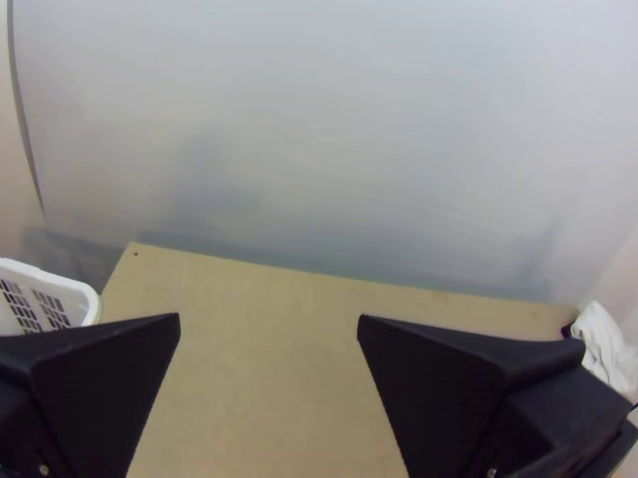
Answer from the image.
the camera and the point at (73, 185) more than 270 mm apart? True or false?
true
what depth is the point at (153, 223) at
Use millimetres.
roughly 609 mm
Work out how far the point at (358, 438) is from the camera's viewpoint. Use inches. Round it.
roughly 13 in
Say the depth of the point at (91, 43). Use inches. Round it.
roughly 14 in
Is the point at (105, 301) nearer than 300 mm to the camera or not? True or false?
false
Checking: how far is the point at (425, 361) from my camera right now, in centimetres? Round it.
roughly 7 cm
